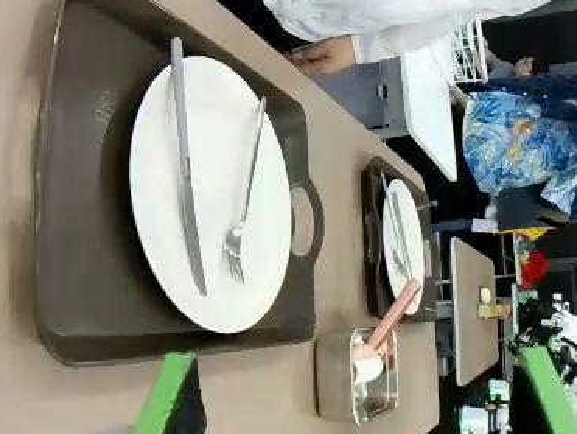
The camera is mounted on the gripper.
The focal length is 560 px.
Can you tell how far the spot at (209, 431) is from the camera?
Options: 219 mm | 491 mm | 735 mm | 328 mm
491 mm
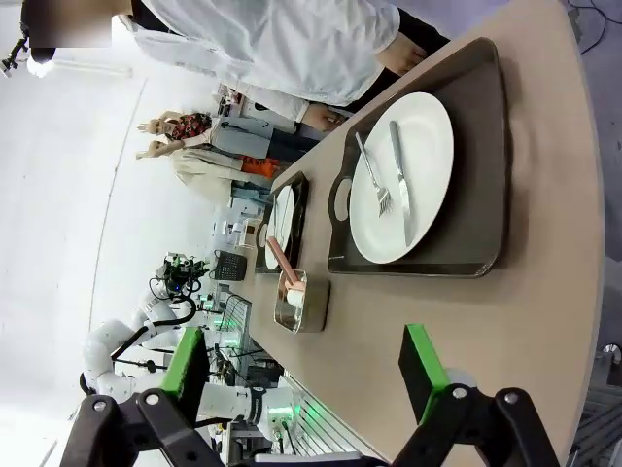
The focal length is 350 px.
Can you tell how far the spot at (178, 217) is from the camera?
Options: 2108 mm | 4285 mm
4285 mm
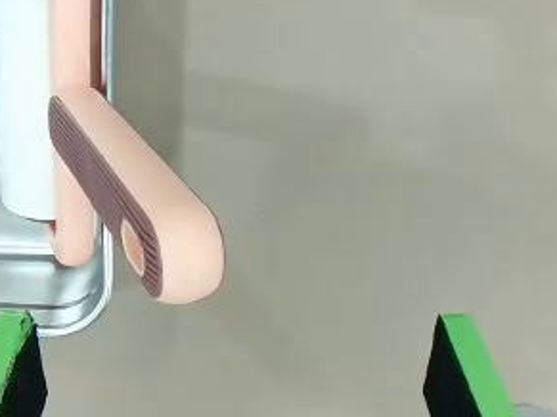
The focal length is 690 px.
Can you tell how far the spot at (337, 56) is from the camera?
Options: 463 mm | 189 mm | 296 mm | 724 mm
296 mm
